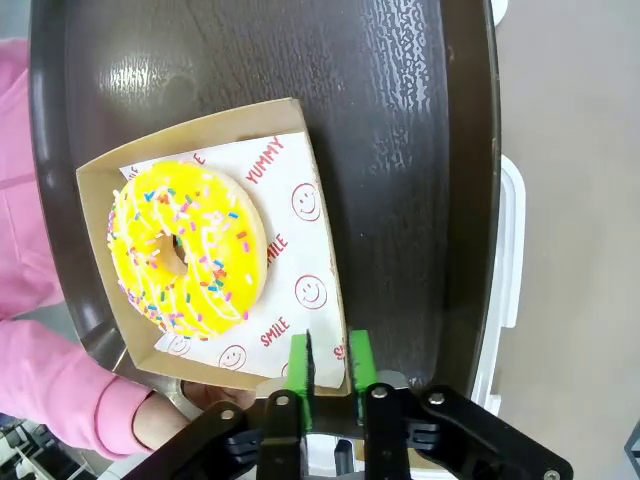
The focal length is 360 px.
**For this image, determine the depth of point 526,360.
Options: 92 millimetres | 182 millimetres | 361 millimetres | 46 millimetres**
361 millimetres

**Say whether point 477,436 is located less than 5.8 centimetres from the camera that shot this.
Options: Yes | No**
No

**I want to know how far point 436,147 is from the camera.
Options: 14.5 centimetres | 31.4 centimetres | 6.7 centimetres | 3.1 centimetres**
14.5 centimetres

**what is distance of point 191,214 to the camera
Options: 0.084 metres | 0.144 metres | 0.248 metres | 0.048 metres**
0.144 metres

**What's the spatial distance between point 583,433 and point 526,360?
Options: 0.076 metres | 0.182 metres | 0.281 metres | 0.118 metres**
0.182 metres

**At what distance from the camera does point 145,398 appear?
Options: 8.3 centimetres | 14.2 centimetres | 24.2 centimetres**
24.2 centimetres

